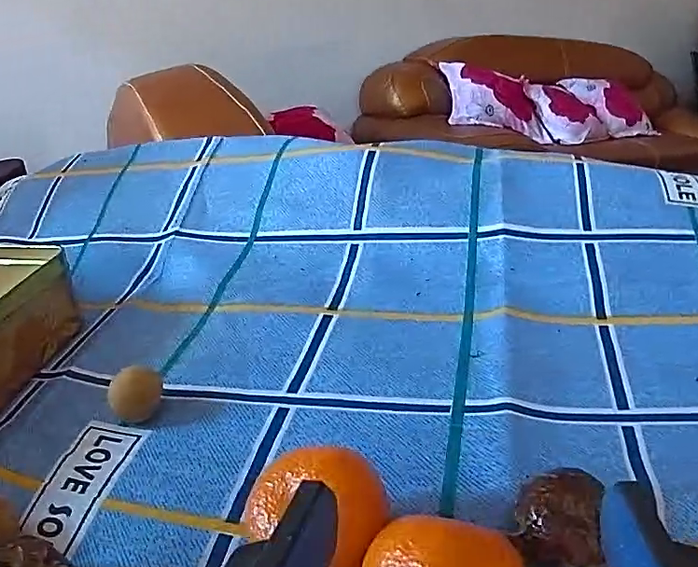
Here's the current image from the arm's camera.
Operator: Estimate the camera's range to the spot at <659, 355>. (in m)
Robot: Around 0.261 meters.
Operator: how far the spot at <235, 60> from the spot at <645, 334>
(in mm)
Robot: Around 2537 millimeters.
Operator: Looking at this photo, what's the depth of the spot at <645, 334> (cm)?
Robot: Around 27.8 centimeters.
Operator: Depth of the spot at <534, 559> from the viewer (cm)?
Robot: Around 16.0 centimeters.
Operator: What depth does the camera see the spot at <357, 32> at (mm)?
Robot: Around 2640 millimeters.
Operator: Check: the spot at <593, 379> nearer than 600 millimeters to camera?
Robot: Yep.
